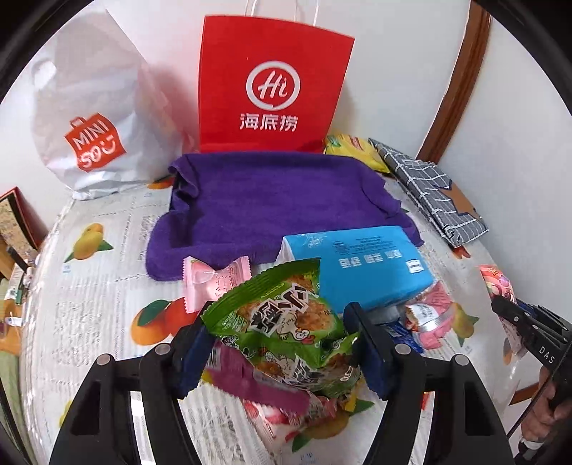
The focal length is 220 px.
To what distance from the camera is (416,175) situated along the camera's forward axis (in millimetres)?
478

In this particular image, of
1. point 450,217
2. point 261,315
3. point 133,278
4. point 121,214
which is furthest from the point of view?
point 450,217

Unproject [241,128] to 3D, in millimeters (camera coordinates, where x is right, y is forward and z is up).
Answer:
(-67, 315, 195)

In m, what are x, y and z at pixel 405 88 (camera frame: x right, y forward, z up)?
(0.325, 0.397, 0.422)

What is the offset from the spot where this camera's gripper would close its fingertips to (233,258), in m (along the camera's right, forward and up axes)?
(-0.048, 0.085, 0.026)

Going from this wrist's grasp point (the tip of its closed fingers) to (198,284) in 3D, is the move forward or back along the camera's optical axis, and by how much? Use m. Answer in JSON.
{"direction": "forward", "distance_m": 0.055}

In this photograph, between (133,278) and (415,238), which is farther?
(415,238)

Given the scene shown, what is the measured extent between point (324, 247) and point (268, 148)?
9.57 inches

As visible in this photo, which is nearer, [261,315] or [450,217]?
[261,315]

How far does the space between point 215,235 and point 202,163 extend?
0.493ft

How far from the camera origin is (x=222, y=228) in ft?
0.880

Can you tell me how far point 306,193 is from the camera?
0.345 meters

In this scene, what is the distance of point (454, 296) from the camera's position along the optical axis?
26.2cm

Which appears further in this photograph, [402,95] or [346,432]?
[402,95]

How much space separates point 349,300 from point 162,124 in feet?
1.117

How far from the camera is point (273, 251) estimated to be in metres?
0.228

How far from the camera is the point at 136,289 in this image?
0.197 m

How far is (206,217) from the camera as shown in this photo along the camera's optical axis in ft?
0.910

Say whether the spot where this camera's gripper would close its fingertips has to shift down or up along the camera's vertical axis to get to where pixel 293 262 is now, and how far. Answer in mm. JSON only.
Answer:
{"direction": "up", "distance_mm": 27}

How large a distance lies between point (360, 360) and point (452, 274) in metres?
0.329

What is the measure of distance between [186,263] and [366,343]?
17.1 centimetres

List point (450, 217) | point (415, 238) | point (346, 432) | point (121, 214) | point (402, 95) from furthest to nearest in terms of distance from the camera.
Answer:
point (402, 95)
point (450, 217)
point (415, 238)
point (121, 214)
point (346, 432)

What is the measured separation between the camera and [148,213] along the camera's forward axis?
0.267 meters

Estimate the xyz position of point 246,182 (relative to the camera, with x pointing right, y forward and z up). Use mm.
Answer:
(-57, 339, 107)

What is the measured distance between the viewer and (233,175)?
34.6 centimetres

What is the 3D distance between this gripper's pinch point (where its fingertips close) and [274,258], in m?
0.108

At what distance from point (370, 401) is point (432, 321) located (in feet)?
0.333
